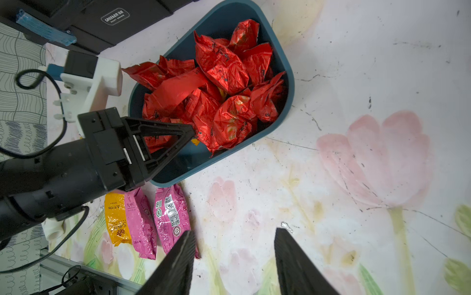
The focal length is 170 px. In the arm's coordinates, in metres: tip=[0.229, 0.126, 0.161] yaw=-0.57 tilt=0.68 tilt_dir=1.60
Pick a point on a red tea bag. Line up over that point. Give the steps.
Red tea bag: pixel (221, 65)
Going straight down, the gripper lands at: (278, 192)
Offset right in the image: about -0.056 m
Offset up in the image: about 0.151 m
Image right, in the arm's axes = (cos(yaw), sin(yaw)) = (cos(-0.57), sin(-0.57)) = (0.842, -0.540)
Image up, in the arm's axes = (-sin(yaw), cos(yaw)) = (0.540, 0.842)
Move = offset right * image right + offset up * image up = -0.056 * (0.842, -0.540) + 0.151 * (0.540, 0.842) = (0.034, 0.157) m
Goal = tip + move = (0.229, 0.126) + (0.034, 0.157) = (0.263, 0.283) m
Distance to move = sqrt(0.034^2 + 0.157^2) = 0.161 m
Lined up already (within 0.02 m)? 0.161 >= 0.02, so no
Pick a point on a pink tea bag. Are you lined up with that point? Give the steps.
Pink tea bag: pixel (170, 210)
Going straight down, the gripper lands at: (278, 192)
Offset right in the image: about -0.176 m
Offset up in the image: about -0.040 m
Image right, in the arm's axes = (cos(yaw), sin(yaw)) = (cos(-0.57), sin(-0.57)) = (0.842, -0.540)
Image up, in the arm's axes = (-sin(yaw), cos(yaw)) = (0.540, 0.842)
Move = offset right * image right + offset up * image up = -0.176 * (0.842, -0.540) + (-0.040) * (0.540, 0.842) = (-0.170, 0.061) m
Goal = tip + move = (0.229, 0.126) + (-0.170, 0.061) = (0.059, 0.187) m
Distance to move = sqrt((-0.170)^2 + 0.061^2) = 0.181 m
Lined up (within 0.02 m)? 0.181 >= 0.02, so no
